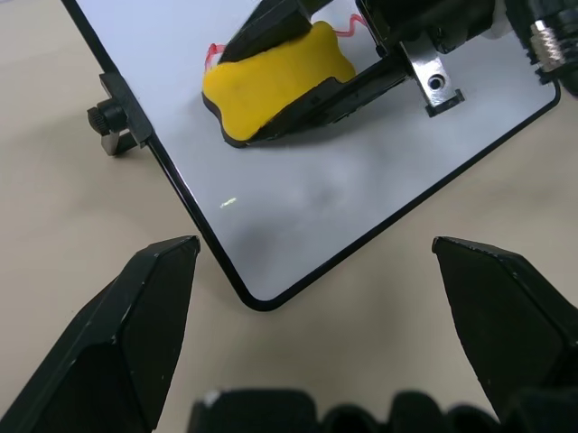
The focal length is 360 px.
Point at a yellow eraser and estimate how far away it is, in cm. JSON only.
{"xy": [249, 89], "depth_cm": 15.8}
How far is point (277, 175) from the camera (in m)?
0.176
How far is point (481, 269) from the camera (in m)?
0.082
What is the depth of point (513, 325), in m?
0.071
